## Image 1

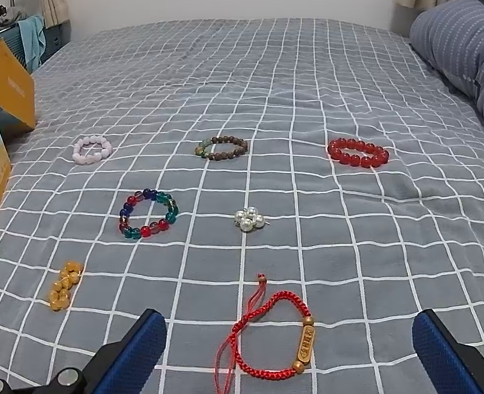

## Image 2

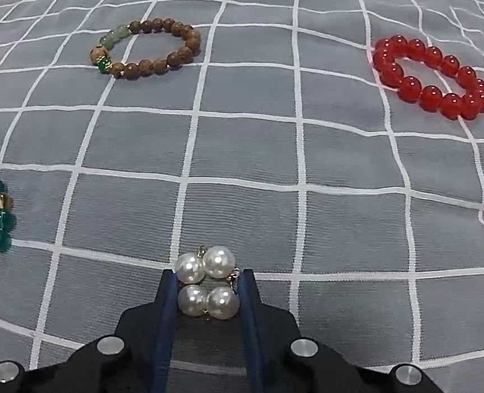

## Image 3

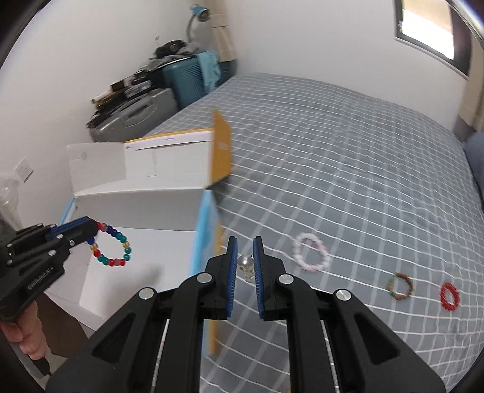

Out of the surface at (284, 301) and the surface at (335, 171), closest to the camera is the surface at (284, 301).
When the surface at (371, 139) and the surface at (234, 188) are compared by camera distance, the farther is the surface at (371, 139).
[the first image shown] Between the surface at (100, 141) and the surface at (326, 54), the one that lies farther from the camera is the surface at (326, 54).
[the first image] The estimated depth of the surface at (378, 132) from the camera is 43.1 cm.
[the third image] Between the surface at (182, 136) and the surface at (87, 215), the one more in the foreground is the surface at (87, 215).
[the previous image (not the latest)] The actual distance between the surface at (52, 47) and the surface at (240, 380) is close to 22.3 cm.
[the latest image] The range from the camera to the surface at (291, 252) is 31.0 cm.
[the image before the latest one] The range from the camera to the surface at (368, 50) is 19.1 cm.
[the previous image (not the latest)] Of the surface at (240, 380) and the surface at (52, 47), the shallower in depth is the surface at (240, 380).
